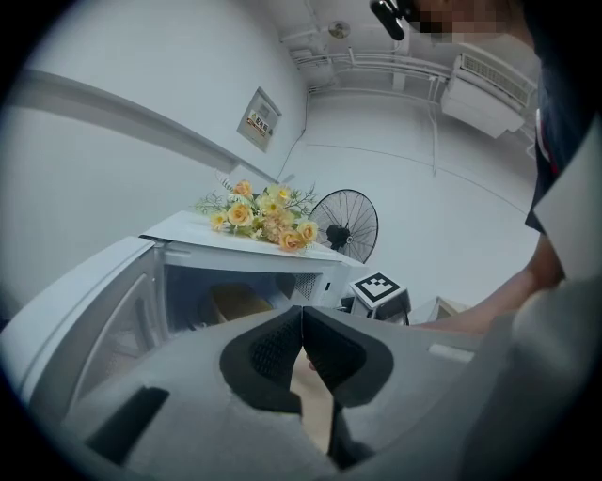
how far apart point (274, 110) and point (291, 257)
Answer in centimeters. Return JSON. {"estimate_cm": 181.2}
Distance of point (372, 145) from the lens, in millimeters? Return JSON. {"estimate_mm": 1438}
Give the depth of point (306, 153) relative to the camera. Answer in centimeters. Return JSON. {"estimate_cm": 176.0}
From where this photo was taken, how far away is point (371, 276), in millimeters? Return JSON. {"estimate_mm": 217}
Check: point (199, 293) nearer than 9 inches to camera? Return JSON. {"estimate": false}
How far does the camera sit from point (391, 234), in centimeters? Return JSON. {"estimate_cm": 138.2}
